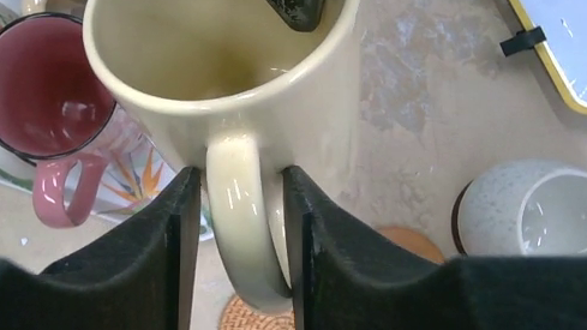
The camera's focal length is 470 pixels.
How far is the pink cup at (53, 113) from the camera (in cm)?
30.8
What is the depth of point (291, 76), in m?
0.115
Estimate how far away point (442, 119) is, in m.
0.397
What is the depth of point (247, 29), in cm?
19.0
